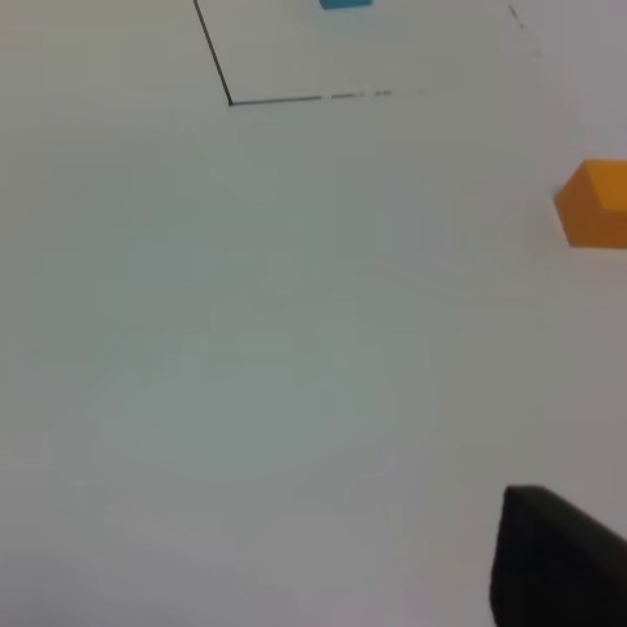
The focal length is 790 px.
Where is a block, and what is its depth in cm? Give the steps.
Location: (591, 203)
Edge pixels: (591, 161), (591, 246)
Apparent size = 246 - 161 = 85 px
Real size ≈ 4.9 cm
Distance from the camera = focal length × real size / apparent size = 790 × 4.9 / 85 = 45.5 cm
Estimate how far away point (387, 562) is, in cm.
35.1
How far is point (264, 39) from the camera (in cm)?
52.5
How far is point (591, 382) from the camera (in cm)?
42.2
